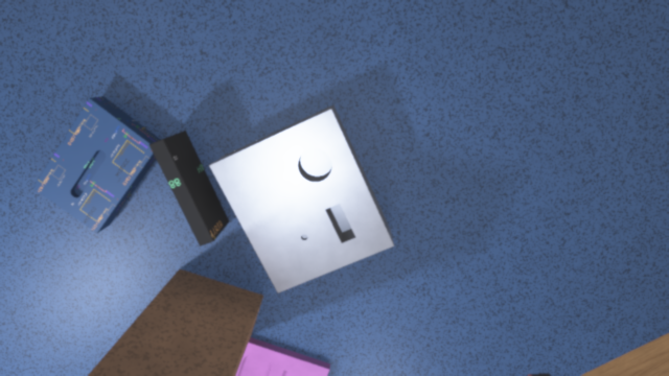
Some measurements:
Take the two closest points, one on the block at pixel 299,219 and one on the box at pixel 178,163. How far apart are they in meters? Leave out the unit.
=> 0.025
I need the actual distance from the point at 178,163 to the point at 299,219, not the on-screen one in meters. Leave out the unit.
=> 0.133
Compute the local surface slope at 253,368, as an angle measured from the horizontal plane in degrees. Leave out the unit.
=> 0
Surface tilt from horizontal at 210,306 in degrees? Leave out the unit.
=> 90
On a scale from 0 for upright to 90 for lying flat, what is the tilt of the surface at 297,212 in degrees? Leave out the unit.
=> 90
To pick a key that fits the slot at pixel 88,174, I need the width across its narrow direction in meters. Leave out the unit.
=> 0.012
